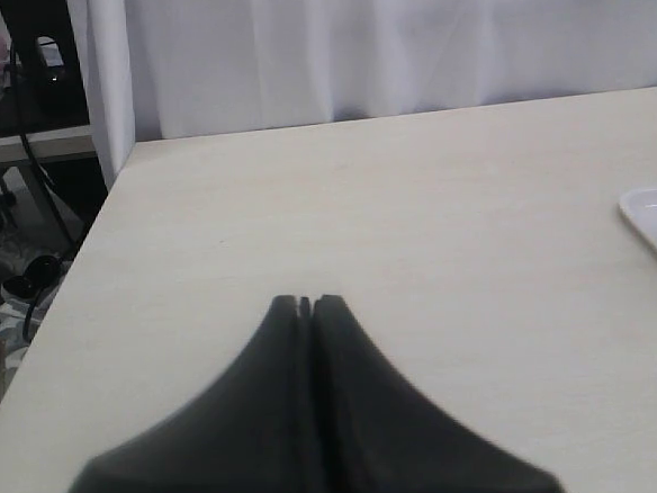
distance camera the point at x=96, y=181 32.1 in
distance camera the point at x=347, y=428 2.7 in
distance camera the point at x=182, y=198 22.1 in
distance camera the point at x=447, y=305 16.1 in
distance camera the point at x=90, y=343 16.0 in
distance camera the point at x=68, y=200 33.2 in
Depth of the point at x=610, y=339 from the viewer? 14.6 in
